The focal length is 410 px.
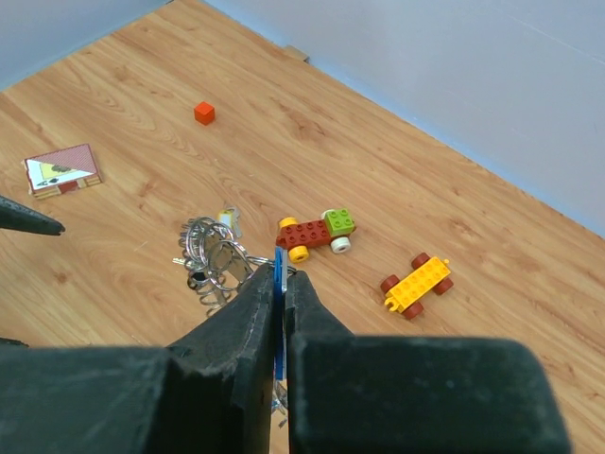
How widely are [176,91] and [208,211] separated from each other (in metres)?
0.262

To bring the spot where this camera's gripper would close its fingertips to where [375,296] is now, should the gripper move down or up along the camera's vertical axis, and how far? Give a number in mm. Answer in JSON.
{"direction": "down", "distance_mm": 80}

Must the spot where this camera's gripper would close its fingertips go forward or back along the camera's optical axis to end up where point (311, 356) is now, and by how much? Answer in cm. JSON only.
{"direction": "back", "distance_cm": 11.6}

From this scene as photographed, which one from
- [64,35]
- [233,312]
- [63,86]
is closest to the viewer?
[233,312]

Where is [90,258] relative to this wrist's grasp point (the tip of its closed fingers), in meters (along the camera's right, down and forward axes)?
(-0.275, 0.025, 0.386)

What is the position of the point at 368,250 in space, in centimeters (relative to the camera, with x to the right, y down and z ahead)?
(9.8, 3.4, 60.6)

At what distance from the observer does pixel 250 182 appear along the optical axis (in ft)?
2.090

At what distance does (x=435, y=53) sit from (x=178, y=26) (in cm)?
50.7

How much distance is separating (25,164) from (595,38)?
2.594 ft

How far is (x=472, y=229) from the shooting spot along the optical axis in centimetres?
65.4

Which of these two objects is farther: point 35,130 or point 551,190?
point 551,190

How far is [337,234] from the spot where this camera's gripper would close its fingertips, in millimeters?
426

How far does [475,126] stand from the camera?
0.699 metres

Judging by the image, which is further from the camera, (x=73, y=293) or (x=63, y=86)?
(x=63, y=86)

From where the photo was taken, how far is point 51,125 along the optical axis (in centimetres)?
63.8

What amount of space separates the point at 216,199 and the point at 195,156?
8.9cm

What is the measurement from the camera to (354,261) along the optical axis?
592mm

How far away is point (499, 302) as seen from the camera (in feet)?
1.945

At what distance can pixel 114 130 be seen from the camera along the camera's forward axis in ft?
2.139

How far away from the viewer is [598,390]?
546mm

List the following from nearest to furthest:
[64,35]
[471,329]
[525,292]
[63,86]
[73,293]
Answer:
[73,293] → [471,329] → [525,292] → [63,86] → [64,35]

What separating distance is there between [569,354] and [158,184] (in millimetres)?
640

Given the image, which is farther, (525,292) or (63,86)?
(63,86)

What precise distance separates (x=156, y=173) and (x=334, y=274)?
31.1 centimetres

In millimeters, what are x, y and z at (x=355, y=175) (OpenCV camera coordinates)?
(89, -86, 677)

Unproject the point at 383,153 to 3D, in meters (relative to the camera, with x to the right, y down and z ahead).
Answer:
(0.141, -0.128, 0.711)

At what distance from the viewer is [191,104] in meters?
0.705
